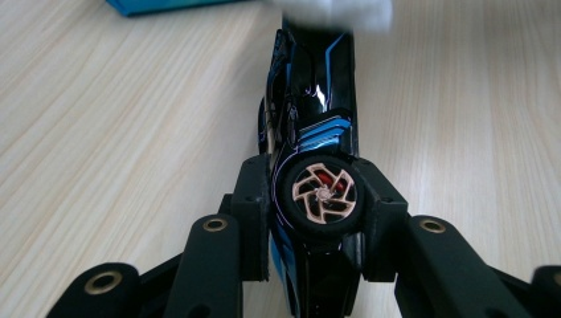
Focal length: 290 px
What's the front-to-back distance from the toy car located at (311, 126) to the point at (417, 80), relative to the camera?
8.2 centimeters
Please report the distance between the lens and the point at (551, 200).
13.7 centimeters
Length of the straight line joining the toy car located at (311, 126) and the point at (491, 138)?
12.0 centimeters
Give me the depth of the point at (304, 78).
9.9 centimeters
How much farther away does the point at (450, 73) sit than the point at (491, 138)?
2.4 centimeters
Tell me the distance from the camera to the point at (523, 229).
13.1 centimeters
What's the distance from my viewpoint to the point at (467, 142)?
15.5 centimeters
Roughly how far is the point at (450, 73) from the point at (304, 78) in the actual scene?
12.9 centimeters
